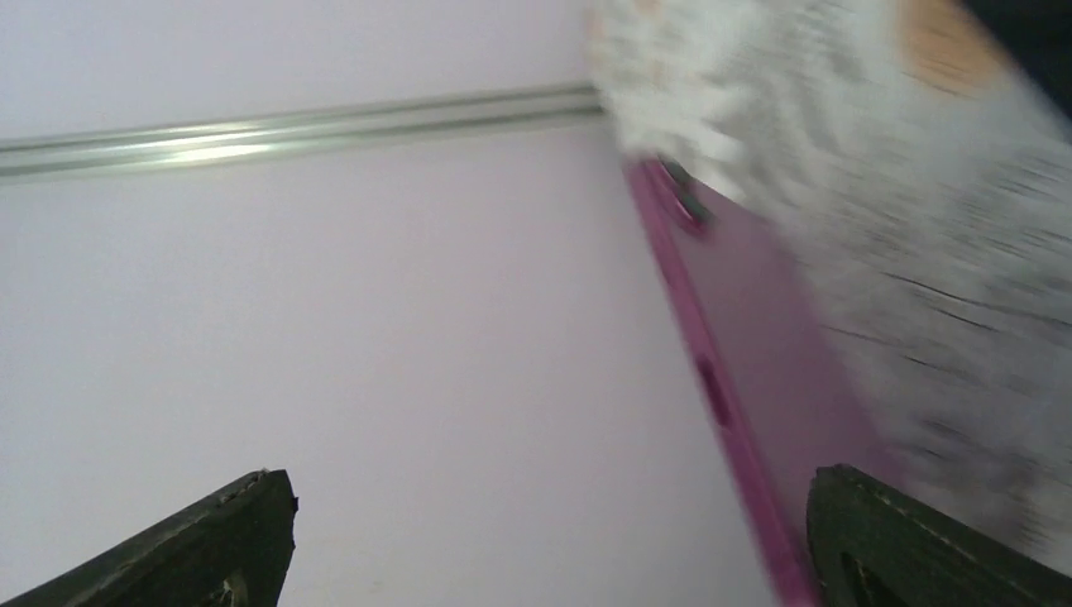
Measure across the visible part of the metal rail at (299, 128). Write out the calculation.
Actual span ≈ 3.8 cm
Endpoints: (298, 112), (302, 153)
Apparent span = √((302 − 298)² + (153 − 112)²) = 41 px
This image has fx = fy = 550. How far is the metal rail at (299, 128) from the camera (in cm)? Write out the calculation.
Distance from the camera = focal length × actual span ÷ apparent span = 550 × 3.8 ÷ 41 = 51.0 cm
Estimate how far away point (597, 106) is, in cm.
53.5
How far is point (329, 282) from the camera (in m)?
0.42
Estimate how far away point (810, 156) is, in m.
0.18
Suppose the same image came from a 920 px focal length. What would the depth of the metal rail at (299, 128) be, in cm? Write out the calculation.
Distance from the camera = focal length × actual span ÷ apparent span = 920 × 3.8 ÷ 41 = 85.3 cm
